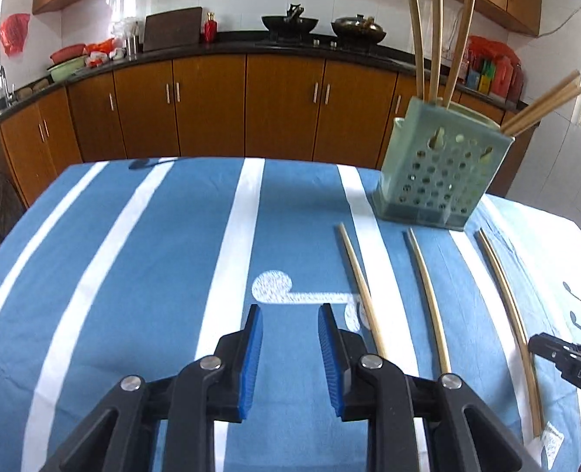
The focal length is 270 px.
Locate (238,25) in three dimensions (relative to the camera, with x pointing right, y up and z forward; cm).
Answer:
(-34.1, 139.1, 132.2)

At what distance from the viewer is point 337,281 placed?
0.221 m

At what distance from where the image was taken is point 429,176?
0.822ft

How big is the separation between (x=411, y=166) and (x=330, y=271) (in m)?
0.137

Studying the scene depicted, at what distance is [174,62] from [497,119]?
1.859m

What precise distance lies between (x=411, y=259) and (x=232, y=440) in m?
0.224

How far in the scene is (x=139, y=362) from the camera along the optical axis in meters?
0.148

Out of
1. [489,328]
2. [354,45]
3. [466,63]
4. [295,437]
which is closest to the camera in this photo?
[295,437]

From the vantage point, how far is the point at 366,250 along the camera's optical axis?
25.2 centimetres

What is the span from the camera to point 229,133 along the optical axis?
4.358 ft

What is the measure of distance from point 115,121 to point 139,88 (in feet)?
0.855

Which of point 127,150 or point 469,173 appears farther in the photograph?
point 127,150

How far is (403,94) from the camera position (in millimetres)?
1160

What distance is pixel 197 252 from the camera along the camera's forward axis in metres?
0.230

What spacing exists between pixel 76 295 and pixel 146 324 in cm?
8.4

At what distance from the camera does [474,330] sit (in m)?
0.187

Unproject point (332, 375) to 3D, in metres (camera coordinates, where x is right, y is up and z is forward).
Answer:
(0.014, -0.045, 0.077)

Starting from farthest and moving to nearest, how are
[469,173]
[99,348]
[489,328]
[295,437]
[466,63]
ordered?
[466,63] > [469,173] > [489,328] > [99,348] > [295,437]

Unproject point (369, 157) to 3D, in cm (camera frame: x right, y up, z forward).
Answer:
(45.1, 45.2, 143.5)

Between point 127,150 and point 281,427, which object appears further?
point 127,150

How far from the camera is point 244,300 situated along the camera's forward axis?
0.199 m

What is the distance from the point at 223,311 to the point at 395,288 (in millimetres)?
146

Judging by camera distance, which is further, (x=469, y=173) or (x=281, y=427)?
(x=469, y=173)
